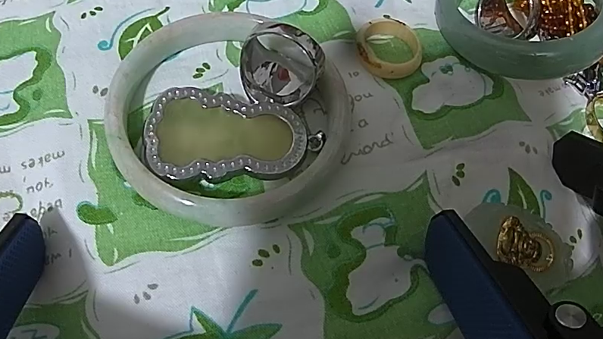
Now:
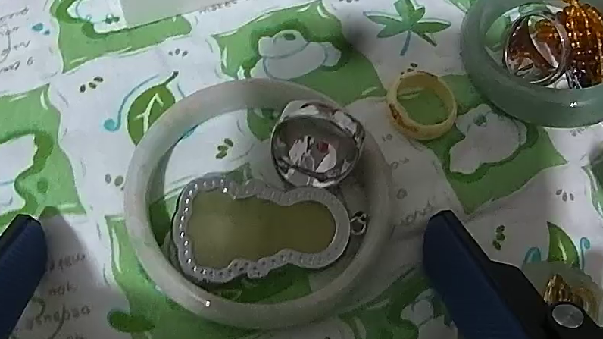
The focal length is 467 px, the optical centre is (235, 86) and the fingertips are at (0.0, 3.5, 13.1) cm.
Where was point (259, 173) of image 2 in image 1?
[229, 92]
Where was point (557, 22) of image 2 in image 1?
out of view
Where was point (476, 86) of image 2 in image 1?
[446, 40]
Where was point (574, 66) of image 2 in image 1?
[545, 29]
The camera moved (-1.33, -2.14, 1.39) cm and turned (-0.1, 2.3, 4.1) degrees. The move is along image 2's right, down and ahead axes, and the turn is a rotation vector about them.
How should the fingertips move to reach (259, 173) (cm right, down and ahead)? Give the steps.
Same point in image 1: (229, 92)
Lens distortion: small
Without the rotation = (229, 92) rotated by (0.1, -2.3, -4.1) degrees = (211, 92)
Shift in y = 92 − 173 = -81 px
Pixels from centre = 92 − 86 = 6 px
Depth = (focal length × move down − pixels from centre × move ahead) / shift = (467 × (-2.14) − 6 × 1.39) / (-81) = (-999.38 − 8.34) / (-81) = -1007.72 / (-81) = 12.4 cm
Right of the camera = (x − centre x) × depth / focal length = (259 − 235) × 12.4 / 467 = 0.6 cm
Down from the camera = (y − centre y) × depth / focal length = (173 − 86) × 12.4 / 467 = 2.3 cm
From the fingertips = (right, down, depth) − fingertips = (0.6, 2.3, 12.4) − (0.0, 3.5, 13.1) = (0.6, -1.2, -0.7) cm
Between the fingers? maybe
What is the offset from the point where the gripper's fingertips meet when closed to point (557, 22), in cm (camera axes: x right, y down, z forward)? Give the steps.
Same point in image 1: out of view, so can't triangulate
Depth by eye ≈ 13.7 cm
Right of the camera ≈ 11.6 cm
Down from the camera ≈ -2.3 cm
From the fingertips = (right, down, depth) − fingertips = (11.6, -2.3, 13.7) − (0.0, 3.5, 13.1) = (11.6, -5.8, 0.6) cm
Between the fingers? no
